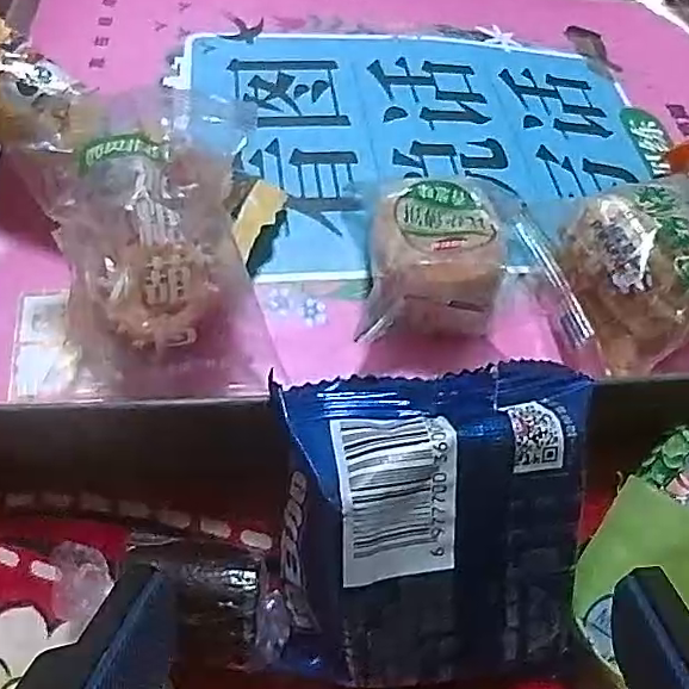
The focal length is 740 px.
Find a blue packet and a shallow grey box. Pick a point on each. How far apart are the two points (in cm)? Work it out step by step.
Blue packet: pixel (432, 511), depth ≈ 12.9 cm
Shallow grey box: pixel (148, 447), depth ≈ 14.4 cm
Offset across the image ≈ 5.8 cm
Depth offset = 14.4 - 12.9 = 1.5 cm
Total distance = √(offset across the image² + depth offset²) = √(5.8² + 1.5²) = 6.0 cm
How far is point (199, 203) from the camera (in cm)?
15.2
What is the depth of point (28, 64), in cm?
15.7
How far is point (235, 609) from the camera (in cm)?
13.5
